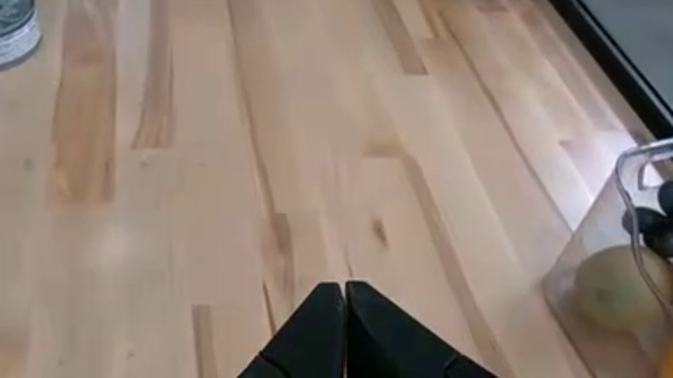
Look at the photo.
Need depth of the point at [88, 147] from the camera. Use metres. Roughly 0.39 metres from the viewpoint.
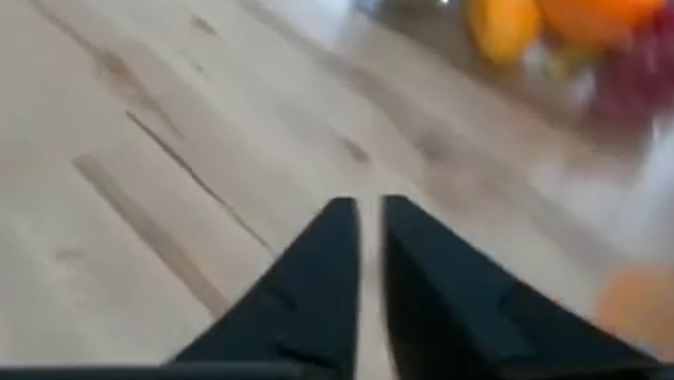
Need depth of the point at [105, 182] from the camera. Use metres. Roughly 0.36 metres from the viewpoint.
